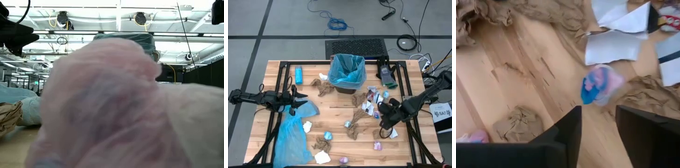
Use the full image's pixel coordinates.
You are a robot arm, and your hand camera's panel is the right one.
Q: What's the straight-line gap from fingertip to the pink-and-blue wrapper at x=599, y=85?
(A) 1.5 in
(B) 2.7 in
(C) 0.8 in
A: (B) 2.7 in
